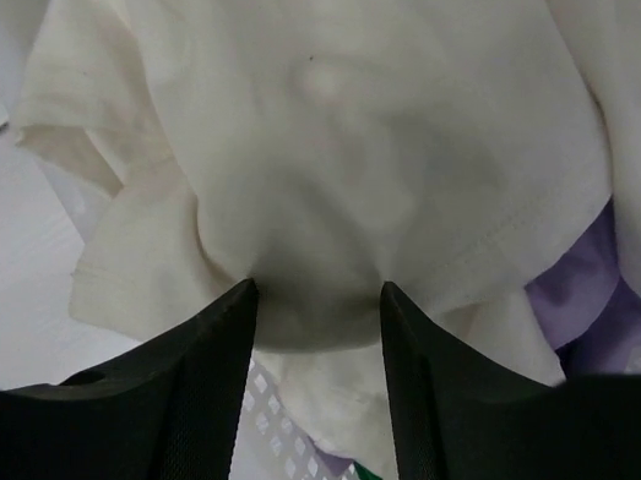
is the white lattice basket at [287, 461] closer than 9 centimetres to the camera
No
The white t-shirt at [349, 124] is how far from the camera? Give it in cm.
About 13.5 centimetres
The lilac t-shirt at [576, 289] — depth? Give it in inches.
About 7.1 inches
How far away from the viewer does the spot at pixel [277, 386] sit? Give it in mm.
About 190 millimetres
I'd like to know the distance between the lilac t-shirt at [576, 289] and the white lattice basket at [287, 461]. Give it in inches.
About 5.0 inches
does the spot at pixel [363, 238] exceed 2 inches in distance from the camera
Yes
